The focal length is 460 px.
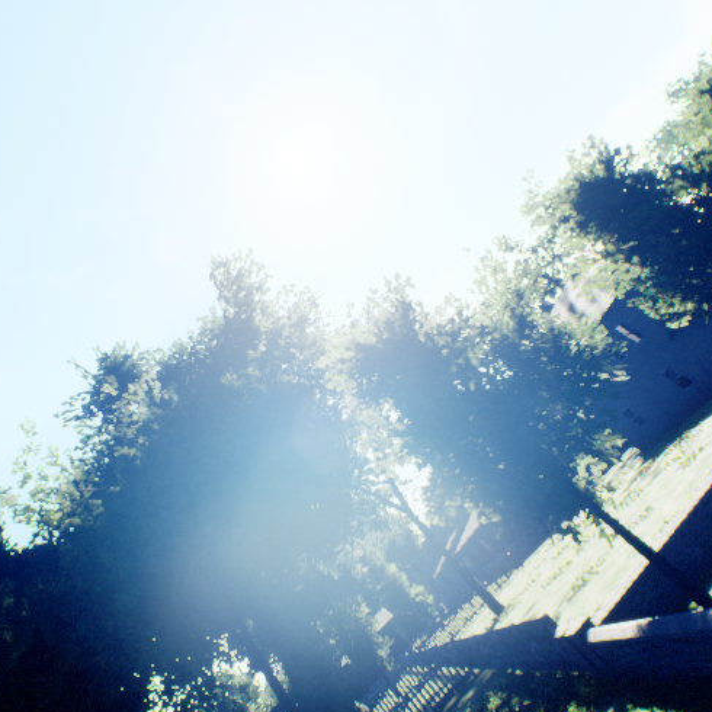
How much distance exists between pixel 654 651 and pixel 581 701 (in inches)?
109

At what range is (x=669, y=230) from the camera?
10452mm

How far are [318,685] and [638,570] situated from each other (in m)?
18.0

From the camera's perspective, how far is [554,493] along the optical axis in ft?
25.4

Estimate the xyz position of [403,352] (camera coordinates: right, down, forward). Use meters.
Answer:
(0.87, -0.05, 8.98)

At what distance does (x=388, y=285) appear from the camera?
33.2 ft

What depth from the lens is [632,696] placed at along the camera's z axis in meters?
7.33

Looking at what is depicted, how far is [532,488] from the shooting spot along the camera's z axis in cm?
841

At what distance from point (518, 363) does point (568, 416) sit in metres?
1.39

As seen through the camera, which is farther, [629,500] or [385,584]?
[385,584]

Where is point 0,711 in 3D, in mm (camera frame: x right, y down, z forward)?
(-18098, 18098, 21863)

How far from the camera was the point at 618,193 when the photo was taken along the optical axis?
11.2 meters

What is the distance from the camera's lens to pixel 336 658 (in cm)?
2183

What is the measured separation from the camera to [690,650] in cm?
592

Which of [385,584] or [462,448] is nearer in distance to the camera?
[462,448]

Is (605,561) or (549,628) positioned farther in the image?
(605,561)

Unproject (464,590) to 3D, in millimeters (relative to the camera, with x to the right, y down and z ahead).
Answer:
(14321, 31658, 62397)

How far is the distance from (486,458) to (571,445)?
4.41 ft

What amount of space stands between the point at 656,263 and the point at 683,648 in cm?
857

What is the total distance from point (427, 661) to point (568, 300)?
26571mm

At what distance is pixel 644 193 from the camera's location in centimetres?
1125

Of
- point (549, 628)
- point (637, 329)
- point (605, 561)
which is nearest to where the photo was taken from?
point (549, 628)

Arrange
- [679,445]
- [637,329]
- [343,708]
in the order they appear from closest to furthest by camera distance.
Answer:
[343,708]
[679,445]
[637,329]
